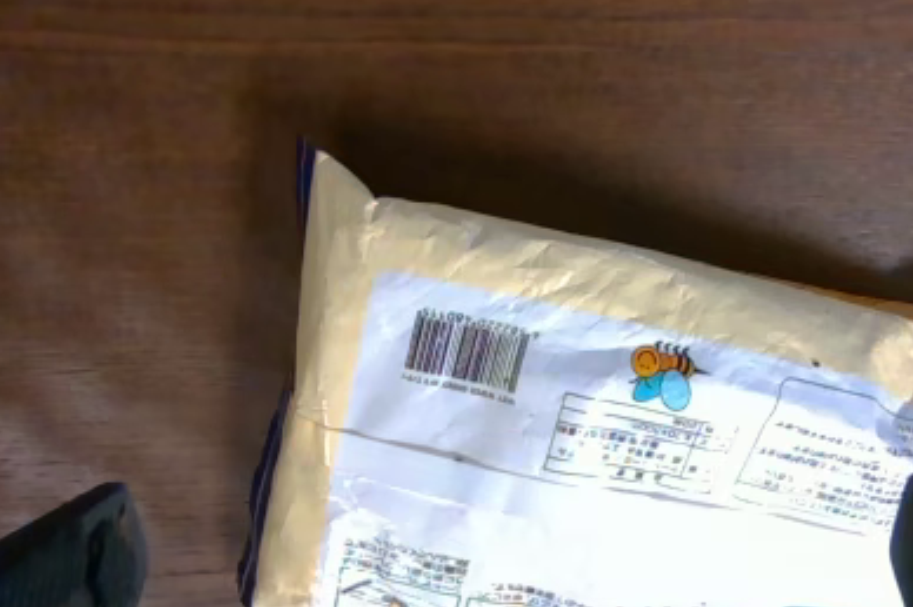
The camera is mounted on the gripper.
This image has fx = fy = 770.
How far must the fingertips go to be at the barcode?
2.9 in
